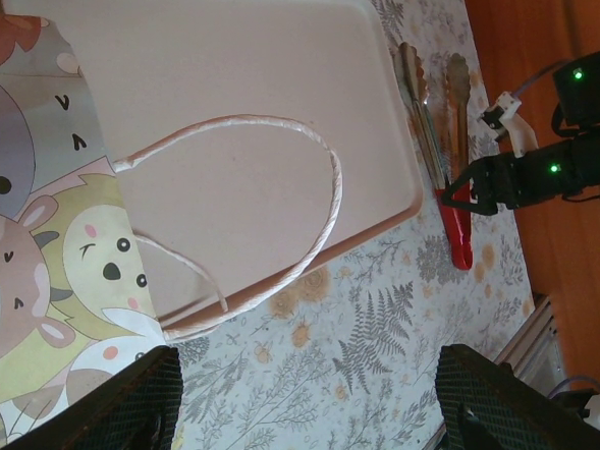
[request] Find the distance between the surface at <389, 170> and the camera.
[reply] 18.8 in
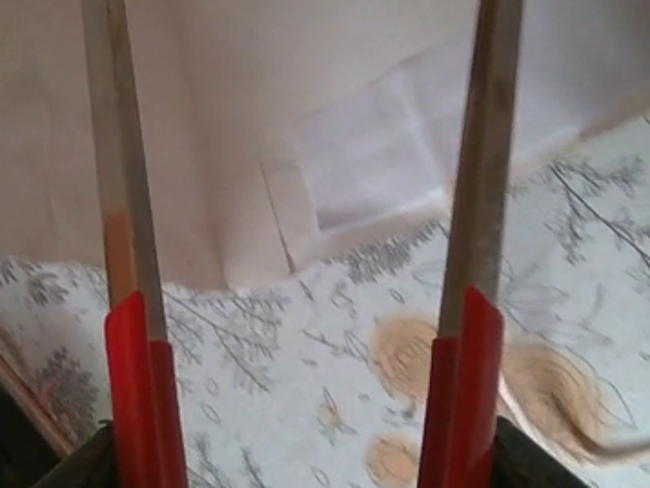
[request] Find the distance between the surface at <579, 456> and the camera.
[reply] 8.5 in
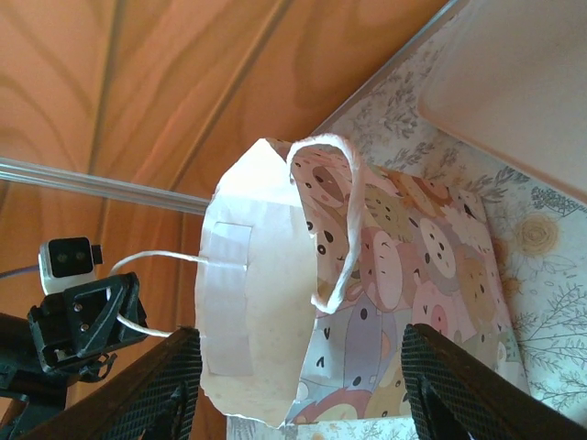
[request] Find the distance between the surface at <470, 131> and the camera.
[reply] 16.4 in
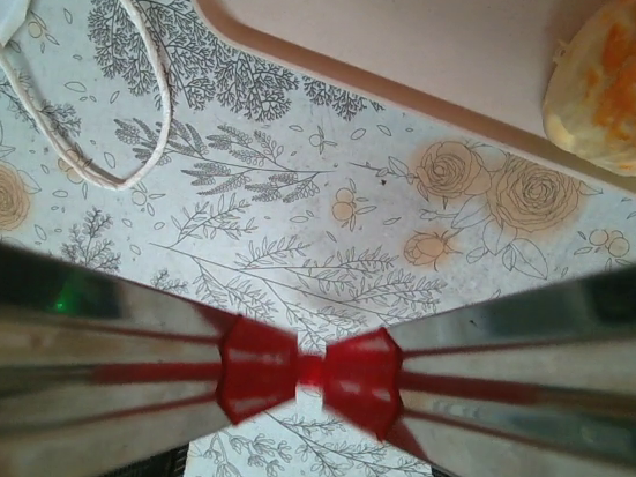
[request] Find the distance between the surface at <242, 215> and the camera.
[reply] 8.9 in
